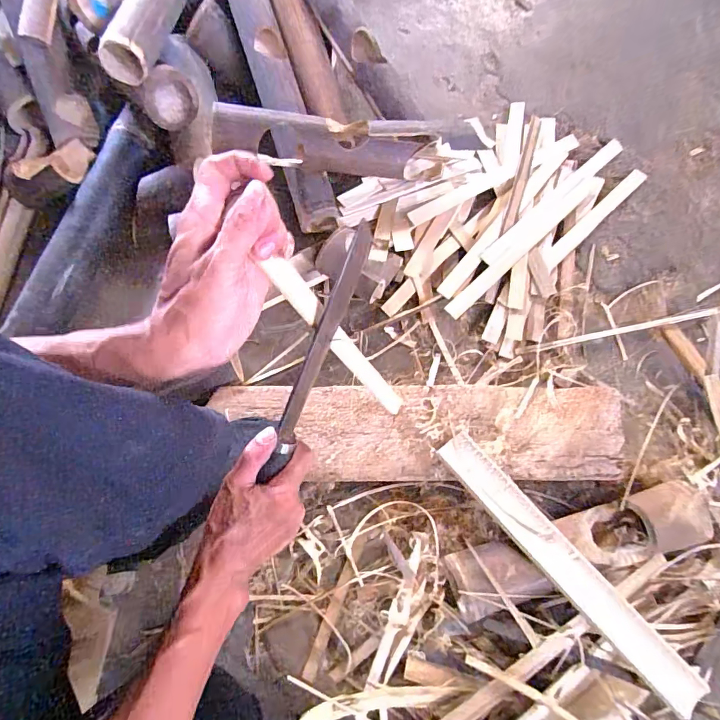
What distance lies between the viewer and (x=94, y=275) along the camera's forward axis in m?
0.64

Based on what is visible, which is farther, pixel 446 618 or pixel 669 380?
pixel 669 380

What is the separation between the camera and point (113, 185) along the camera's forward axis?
68.0cm

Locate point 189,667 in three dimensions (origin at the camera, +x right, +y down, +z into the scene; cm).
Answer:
(-12.5, 22.5, 32.4)

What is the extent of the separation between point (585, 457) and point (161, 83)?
74.1 cm

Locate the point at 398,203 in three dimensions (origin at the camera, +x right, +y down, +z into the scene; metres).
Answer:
(0.059, -0.236, 0.666)

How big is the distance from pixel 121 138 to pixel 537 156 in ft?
2.16

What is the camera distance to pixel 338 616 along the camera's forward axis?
0.54m

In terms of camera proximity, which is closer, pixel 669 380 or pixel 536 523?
pixel 536 523

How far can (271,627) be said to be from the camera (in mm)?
530

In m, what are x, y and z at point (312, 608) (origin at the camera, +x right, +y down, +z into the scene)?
(-0.058, 0.303, 0.537)

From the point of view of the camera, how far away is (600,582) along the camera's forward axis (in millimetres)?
478

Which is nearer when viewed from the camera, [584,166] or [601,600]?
[601,600]

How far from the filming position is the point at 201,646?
1.100 ft

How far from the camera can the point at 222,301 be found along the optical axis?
0.28 metres

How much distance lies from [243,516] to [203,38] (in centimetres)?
75.9

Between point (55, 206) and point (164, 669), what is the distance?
727mm

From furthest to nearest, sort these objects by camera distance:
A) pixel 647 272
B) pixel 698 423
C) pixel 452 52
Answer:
pixel 452 52
pixel 647 272
pixel 698 423

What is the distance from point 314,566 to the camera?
55.3cm

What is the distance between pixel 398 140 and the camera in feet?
2.04

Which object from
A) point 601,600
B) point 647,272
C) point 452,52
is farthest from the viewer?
point 452,52

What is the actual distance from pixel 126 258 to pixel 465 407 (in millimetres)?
538

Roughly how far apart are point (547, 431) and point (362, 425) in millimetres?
234
